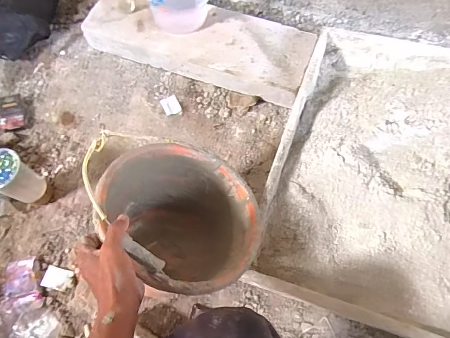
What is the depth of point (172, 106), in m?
0.917
